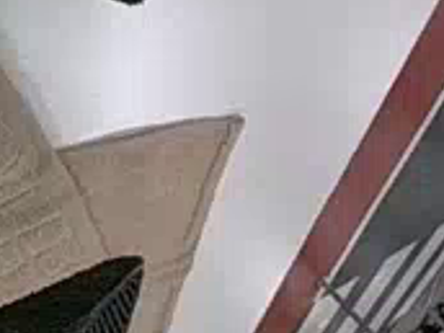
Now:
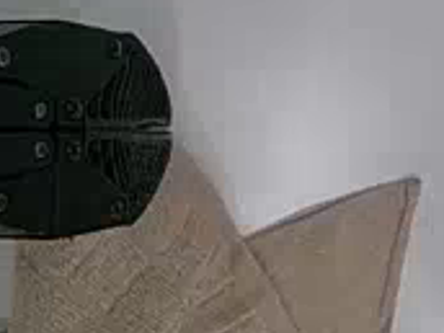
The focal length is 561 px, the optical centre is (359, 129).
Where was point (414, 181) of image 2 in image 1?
[237, 120]
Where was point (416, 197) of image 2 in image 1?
[237, 134]
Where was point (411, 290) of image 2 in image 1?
[223, 217]
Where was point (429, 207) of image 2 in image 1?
[250, 144]
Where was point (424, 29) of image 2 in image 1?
out of view
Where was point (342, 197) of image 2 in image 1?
[165, 124]
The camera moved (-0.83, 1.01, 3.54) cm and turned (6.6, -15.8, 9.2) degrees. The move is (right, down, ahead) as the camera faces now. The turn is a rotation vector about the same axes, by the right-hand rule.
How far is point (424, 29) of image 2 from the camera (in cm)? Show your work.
In image 1: out of view, so can't triangulate
Depth ≈ 33.5 cm
